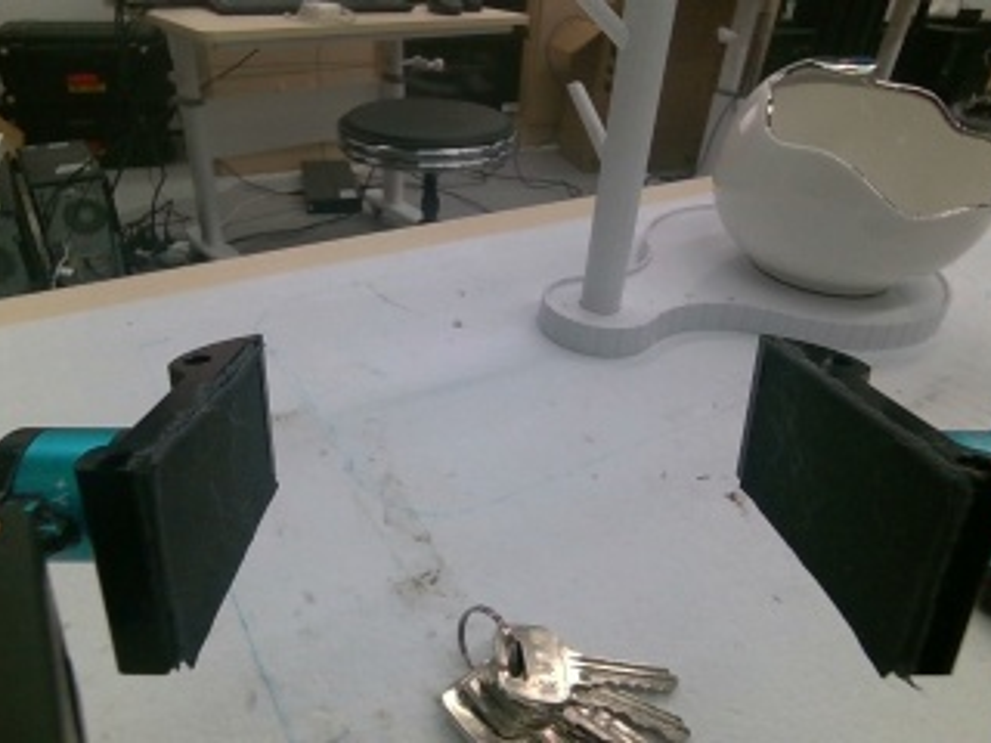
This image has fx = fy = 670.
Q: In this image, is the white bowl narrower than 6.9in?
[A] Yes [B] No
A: A
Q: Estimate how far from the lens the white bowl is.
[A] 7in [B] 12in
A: B
